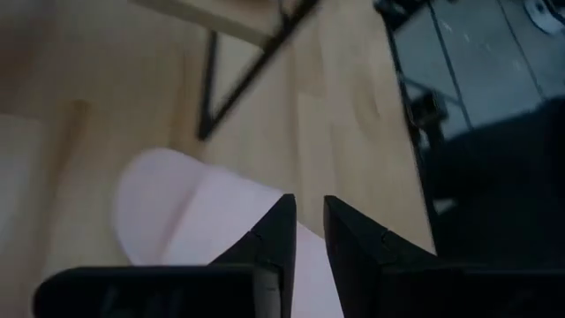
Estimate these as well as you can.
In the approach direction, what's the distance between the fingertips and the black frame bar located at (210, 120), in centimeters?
Looks like 18.2 cm.
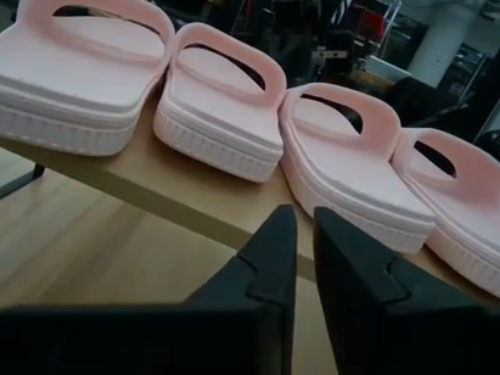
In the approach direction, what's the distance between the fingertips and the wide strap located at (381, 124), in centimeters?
Looks like 22.4 cm.
